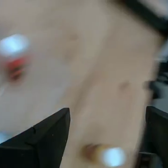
What is the distance between the camera and the yellow bottle at [103, 154]?
[A] 35.3 centimeters [B] 24.0 centimeters [C] 16.3 centimeters
B

